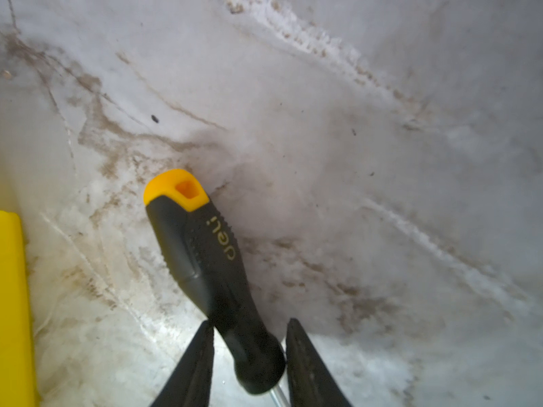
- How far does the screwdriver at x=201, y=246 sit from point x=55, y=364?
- 126 millimeters
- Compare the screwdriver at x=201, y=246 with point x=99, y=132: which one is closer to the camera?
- the screwdriver at x=201, y=246
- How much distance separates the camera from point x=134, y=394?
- 115 millimeters
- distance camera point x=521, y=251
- 92 millimeters
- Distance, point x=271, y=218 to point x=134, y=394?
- 115 millimeters
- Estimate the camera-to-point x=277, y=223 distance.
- 99 millimeters
